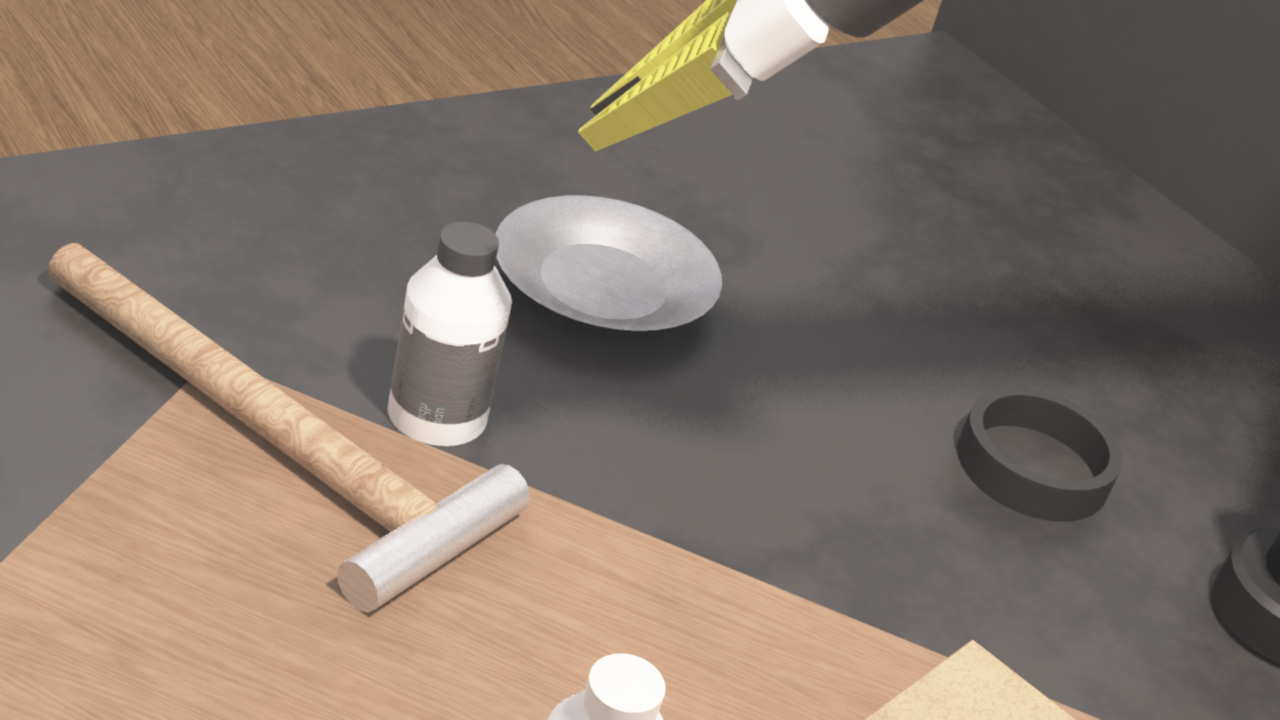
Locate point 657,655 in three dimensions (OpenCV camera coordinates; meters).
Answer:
(0.008, 0.143, 0.876)

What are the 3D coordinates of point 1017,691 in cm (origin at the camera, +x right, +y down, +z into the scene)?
(17.6, 15.5, 84.7)

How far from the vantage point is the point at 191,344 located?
949 mm

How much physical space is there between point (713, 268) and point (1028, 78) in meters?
0.46

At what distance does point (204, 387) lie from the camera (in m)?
0.94

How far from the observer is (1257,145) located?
4.242ft

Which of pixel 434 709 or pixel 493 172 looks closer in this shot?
pixel 434 709

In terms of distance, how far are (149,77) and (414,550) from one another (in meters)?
2.05

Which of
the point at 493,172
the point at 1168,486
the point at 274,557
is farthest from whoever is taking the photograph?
the point at 493,172

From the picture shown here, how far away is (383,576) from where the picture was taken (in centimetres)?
84.7

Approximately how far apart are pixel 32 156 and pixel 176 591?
37.6 cm

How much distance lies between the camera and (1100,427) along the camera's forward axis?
3.494ft

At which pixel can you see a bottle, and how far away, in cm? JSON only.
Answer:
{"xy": [451, 340], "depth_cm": 92.3}

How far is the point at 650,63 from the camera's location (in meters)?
0.82

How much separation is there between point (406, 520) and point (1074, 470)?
41.2 centimetres

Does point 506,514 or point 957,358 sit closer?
point 506,514

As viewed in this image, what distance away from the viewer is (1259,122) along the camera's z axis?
1.29 m

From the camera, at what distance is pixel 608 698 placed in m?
0.70
